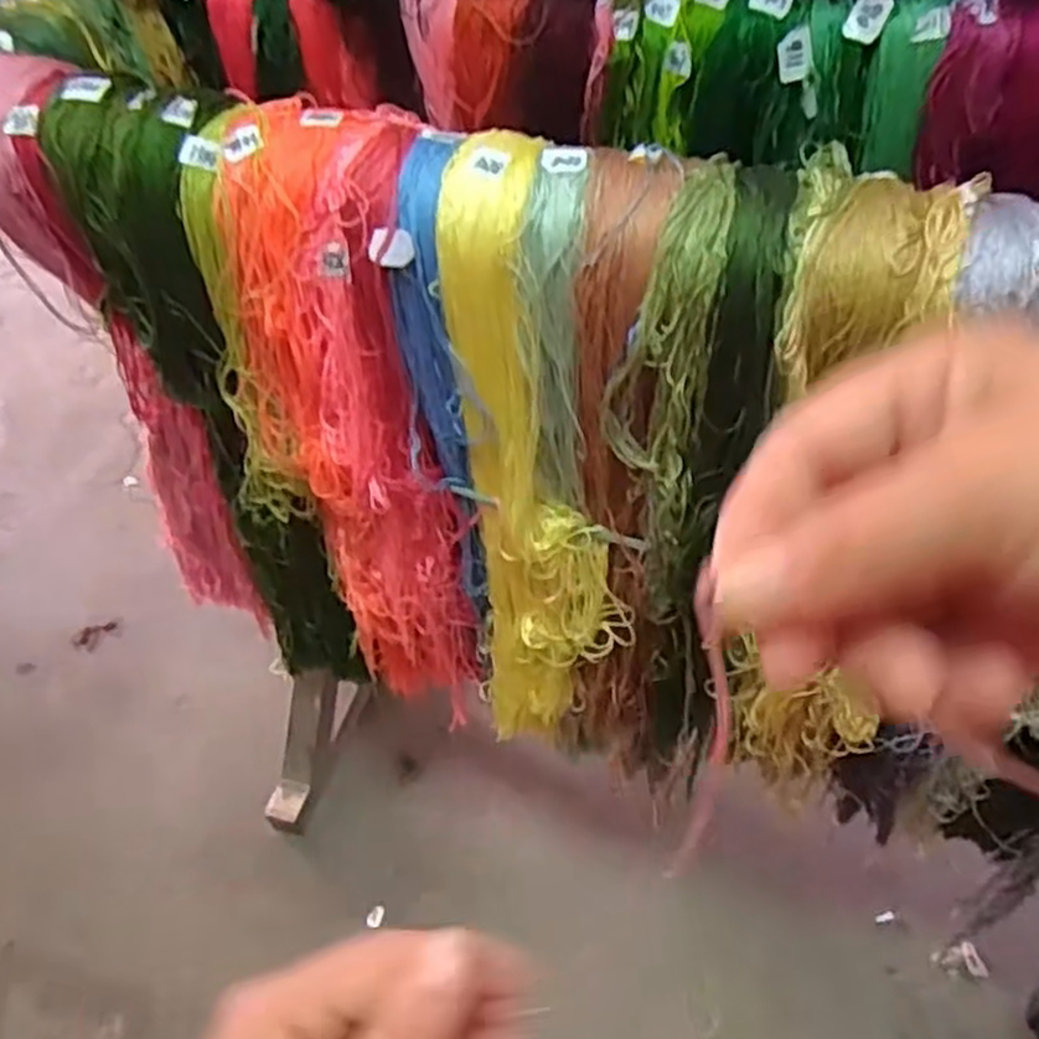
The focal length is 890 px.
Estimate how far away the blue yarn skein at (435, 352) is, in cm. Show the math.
Endpoints: (450, 134), (478, 616)
True size: about 33.9 cm
Size in pixels = sqrt((478 - 450)^2 + (616 - 134)^2) = 483 px
Depth = focal length * true size / size in pixels = 890 * 33.9 / 483 = 62.5 cm
